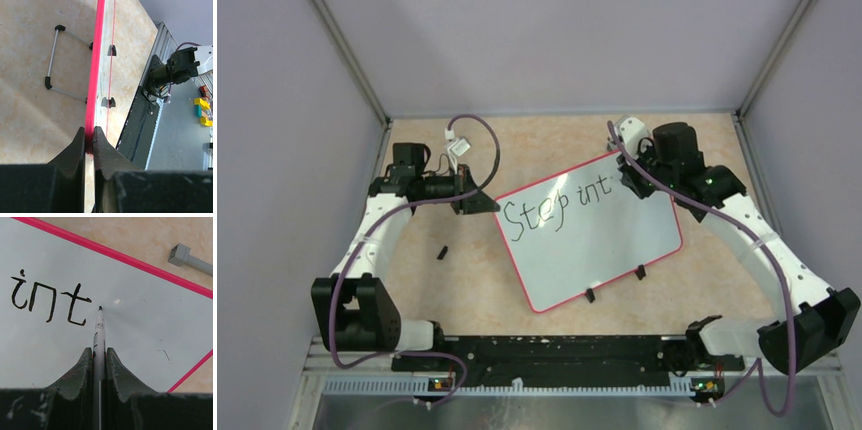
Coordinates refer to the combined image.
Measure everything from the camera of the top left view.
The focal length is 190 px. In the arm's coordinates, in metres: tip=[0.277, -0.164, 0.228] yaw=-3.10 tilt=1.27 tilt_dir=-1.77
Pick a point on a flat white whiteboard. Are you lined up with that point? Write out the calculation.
Flat white whiteboard: at (95, 66)
Going straight down, the gripper lands at: (10, 150)
Gap right in the image ~ -0.011 m (measured in the arm's xy plane; from this camera angle, the point appears right of the landing spot)
Gap up in the image ~ 0.044 m
Image right, in the arm's axes = (cos(yaw), sin(yaw)) = (cos(-3.10), sin(-3.10)) = (-0.999, -0.042)
Image up, in the arm's axes = (-sin(yaw), cos(yaw)) = (0.042, -0.999)
Move = gap right * image right + gap up * image up = -0.011 * (-0.999, -0.042) + 0.044 * (0.042, -0.999) = (0.013, -0.043) m
Target = tip + move = (0.277, -0.164) + (0.013, -0.043) = (0.290, -0.207) m
Length of the move = sqrt(0.013**2 + (-0.043)**2) = 0.045 m
Lined up (within 0.02 m)? 0.045 >= 0.02, so no
